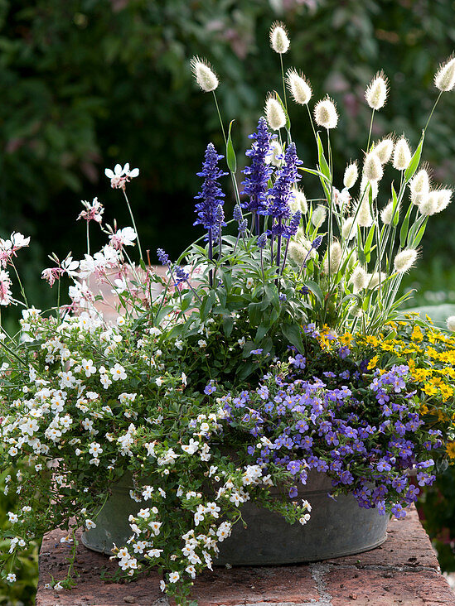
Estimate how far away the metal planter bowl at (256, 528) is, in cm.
272.8
